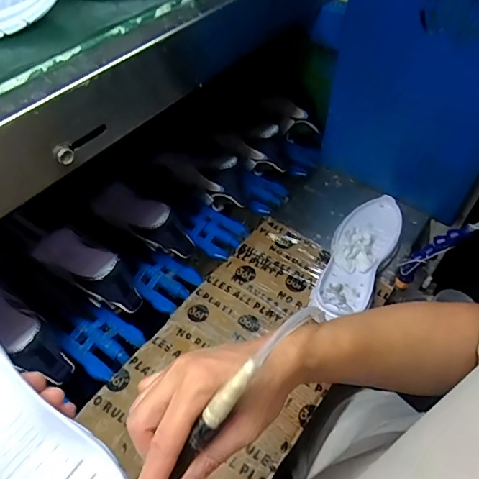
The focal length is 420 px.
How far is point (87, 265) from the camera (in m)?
0.638
